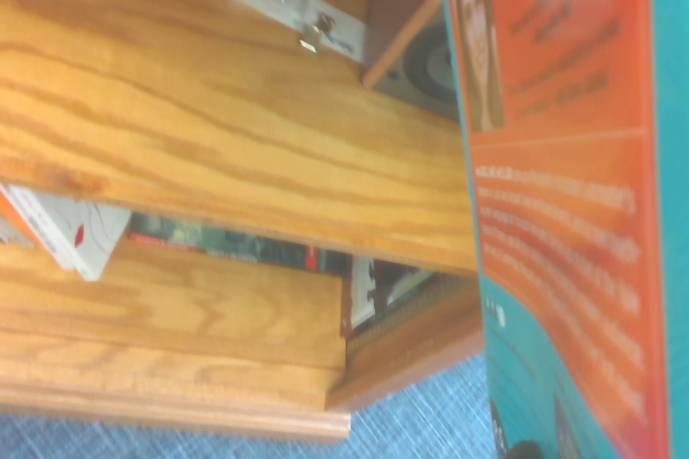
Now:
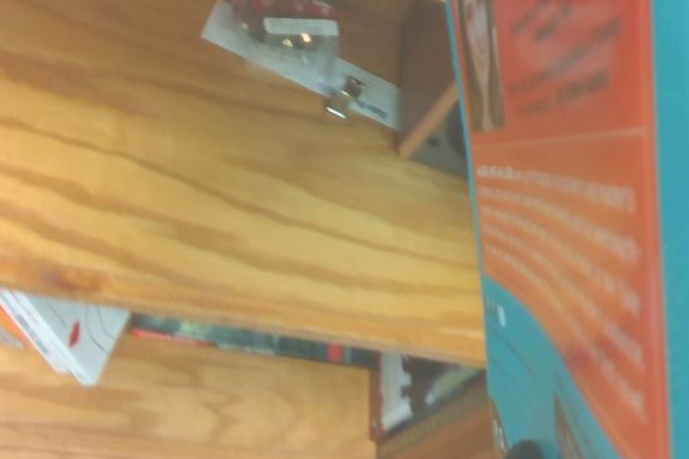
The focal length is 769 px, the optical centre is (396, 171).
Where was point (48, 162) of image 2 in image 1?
[57, 82]
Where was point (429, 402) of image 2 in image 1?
[389, 303]
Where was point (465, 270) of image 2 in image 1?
[417, 186]
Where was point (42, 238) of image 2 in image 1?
[53, 146]
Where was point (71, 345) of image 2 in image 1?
[76, 245]
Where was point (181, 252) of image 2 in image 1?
[169, 162]
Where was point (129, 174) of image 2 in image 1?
[125, 95]
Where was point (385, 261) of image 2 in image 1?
[346, 176]
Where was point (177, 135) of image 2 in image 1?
[166, 62]
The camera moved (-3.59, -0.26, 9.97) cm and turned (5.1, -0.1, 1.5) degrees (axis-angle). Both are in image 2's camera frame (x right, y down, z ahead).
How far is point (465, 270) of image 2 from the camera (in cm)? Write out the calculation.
Match in image 1: (417, 186)
Lens distortion: small
Corrected for the turn = (417, 186) rotated by (-5.1, 0.1, -1.5) degrees = (420, 254)
Shift in x = 420 - 465 = -45 px
Pixels from centre = 420 - 396 = 24 px
Depth = (focal length * move right - pixels from centre * move ahead) / shift = (769 * (-3.59) - 24 * 9.97) / (-45) = (-2760.71 - 239.28) / (-45) = -2999.99 / (-45) = 66.7 cm
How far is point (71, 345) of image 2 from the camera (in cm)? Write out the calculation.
Match in image 1: (76, 245)
Lens distortion: small
Corrected for the turn = (76, 245) rotated by (-5.1, 0.1, -1.5) degrees = (76, 323)
Shift in y = 323 - 345 = -22 px
Pixels from centre = 323 - 171 = 152 px
Depth = (focal length * move down - pixels from centre * move ahead) / shift = (769 * (-0.26) - 152 * 9.97) / (-22) = (-199.94 - 1515.44) / (-22) = -1715.38 / (-22) = 78.0 cm
